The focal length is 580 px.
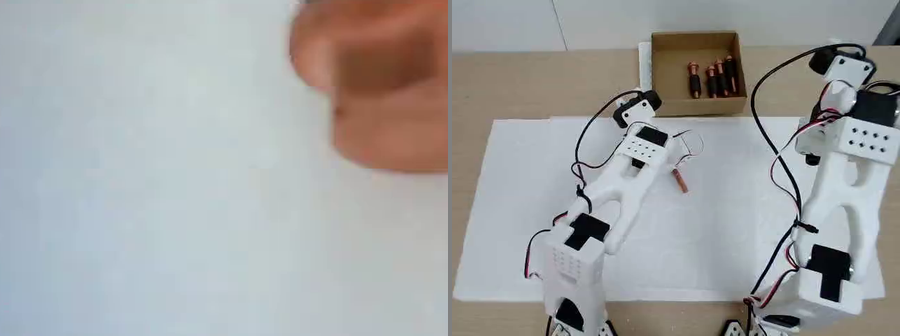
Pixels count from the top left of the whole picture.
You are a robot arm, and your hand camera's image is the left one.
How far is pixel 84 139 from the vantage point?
131 millimetres

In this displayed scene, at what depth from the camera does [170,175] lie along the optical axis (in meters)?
0.14

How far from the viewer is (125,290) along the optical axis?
0.14m

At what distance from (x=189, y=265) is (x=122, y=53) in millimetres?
54

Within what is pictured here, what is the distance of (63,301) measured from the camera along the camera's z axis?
0.471ft

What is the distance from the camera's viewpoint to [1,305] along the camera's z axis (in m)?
0.14

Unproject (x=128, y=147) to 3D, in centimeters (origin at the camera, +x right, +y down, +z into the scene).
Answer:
(-2.2, -0.5, 13.3)

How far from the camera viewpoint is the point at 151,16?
12.4 centimetres

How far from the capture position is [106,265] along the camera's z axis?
0.14 metres

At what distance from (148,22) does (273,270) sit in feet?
0.22

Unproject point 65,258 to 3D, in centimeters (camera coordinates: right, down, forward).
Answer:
(-3.7, 2.1, 14.0)

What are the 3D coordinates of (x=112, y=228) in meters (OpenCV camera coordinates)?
(-0.026, 0.014, 0.139)

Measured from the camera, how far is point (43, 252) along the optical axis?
0.456ft

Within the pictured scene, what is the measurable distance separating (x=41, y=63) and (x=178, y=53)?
2.8cm

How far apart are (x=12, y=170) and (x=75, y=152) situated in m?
0.01

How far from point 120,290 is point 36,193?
0.03 meters

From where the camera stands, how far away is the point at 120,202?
13.7cm
